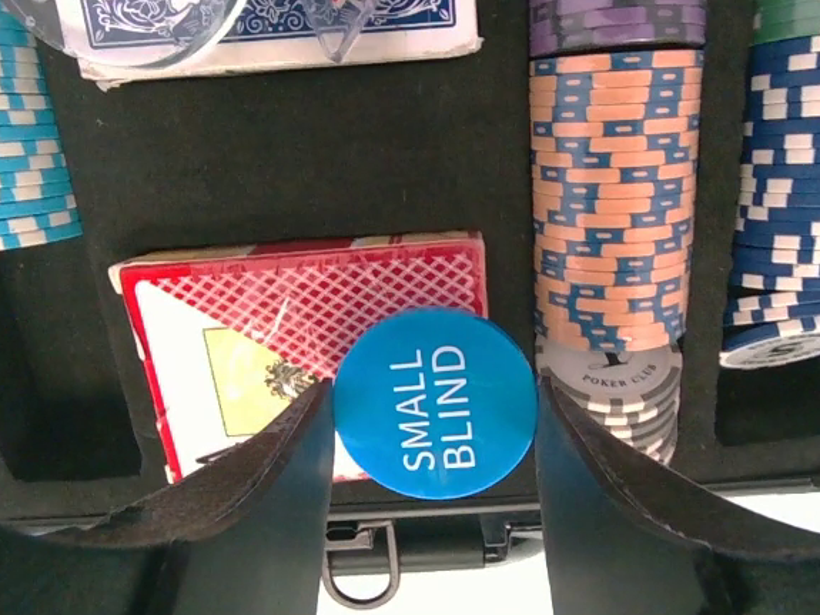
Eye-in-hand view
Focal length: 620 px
How much distance separates the camera from the blue disc at pixel <435, 398>?
[A] 14.6 cm [B] 22.4 cm
-> [A]
